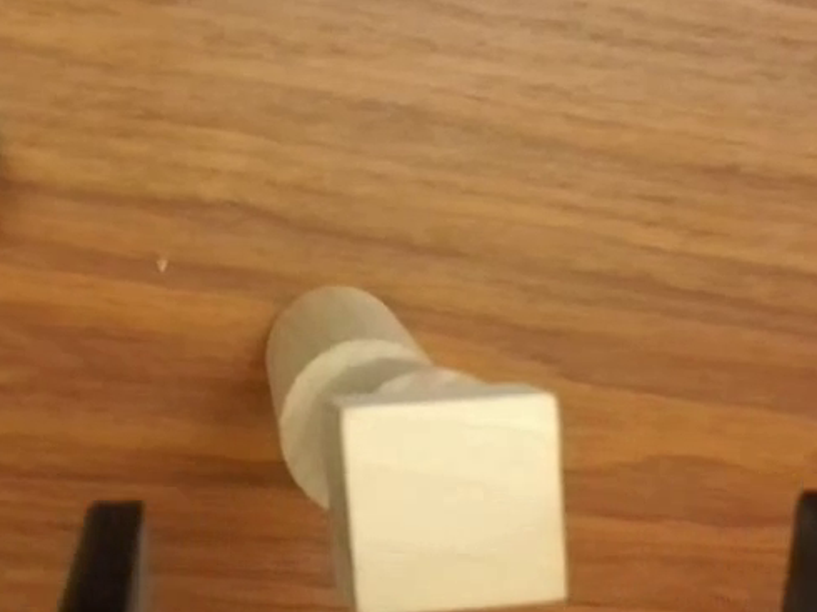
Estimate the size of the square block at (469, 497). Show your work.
Actual span ≈ 3.4 cm
Opposite edges: (332, 505), (562, 493)
Span in the image = √((562 - 332)² + (505 - 493)²) = 230 px
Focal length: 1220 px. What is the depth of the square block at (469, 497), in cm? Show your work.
Depth = focal length · actual span / span in the image = 1220 · 3.4 / 230 = 18.0 cm
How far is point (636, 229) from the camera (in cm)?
27.8
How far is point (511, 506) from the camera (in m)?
0.181
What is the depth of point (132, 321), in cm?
26.7
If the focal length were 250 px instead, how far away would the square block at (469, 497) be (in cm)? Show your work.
Depth = focal length · actual span / span in the image = 250 · 3.4 / 230 = 3.7 cm
